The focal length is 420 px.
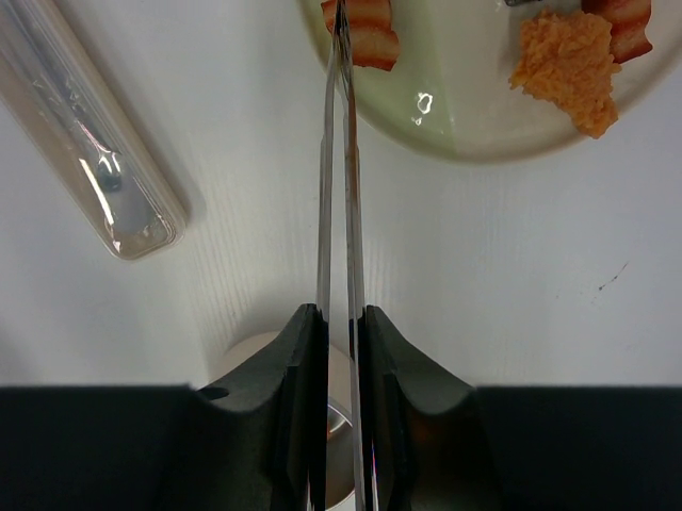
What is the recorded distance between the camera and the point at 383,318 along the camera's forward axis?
0.414 feet

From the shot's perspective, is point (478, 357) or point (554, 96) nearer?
point (554, 96)

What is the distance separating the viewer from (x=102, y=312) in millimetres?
294

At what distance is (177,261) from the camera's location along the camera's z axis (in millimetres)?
276

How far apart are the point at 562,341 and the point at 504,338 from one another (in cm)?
4.1

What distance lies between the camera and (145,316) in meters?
0.29

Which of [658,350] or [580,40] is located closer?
[580,40]

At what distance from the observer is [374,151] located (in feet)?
0.80

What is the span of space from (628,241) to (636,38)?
0.398ft

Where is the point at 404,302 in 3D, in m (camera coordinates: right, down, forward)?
(0.040, 0.029, 0.283)

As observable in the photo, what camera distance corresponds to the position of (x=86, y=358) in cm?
31.1

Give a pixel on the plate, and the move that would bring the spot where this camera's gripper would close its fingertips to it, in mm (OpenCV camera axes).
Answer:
(457, 116), offset (63, -98, 79)

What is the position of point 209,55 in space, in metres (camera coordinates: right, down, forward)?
(-0.074, -0.111, 0.225)

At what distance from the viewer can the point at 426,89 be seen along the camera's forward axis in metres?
0.22

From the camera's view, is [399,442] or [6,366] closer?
[399,442]

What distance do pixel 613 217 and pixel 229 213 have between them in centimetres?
23.7

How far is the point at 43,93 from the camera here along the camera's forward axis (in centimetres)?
22.1

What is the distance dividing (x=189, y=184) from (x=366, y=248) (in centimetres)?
11.6
